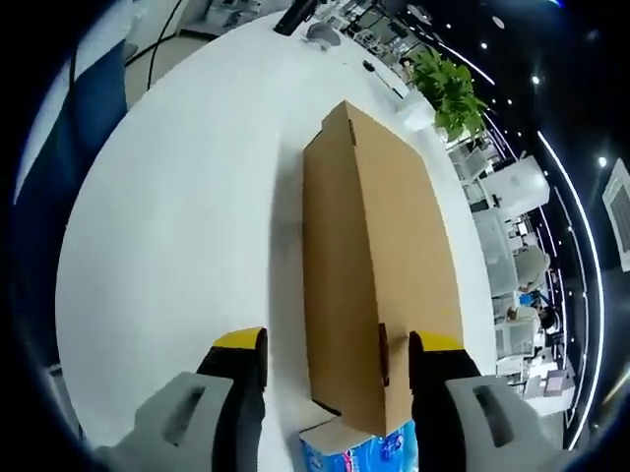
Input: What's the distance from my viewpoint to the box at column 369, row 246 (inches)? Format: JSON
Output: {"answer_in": 5.1}
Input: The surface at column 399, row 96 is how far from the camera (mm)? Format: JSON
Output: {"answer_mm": 794}
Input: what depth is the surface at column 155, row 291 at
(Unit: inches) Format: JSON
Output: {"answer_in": 4.5}
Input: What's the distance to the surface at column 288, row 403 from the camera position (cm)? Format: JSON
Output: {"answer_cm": 14.5}
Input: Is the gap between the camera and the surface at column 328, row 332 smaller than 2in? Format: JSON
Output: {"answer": false}
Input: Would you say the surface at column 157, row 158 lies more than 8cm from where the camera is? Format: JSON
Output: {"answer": true}
